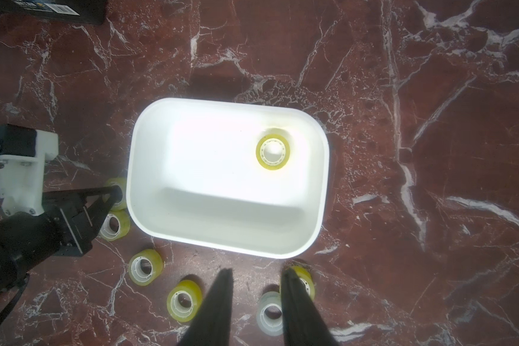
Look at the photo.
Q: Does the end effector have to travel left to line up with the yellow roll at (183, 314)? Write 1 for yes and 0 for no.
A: 1
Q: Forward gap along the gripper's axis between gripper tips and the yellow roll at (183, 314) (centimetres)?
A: ~11.0 centimetres.
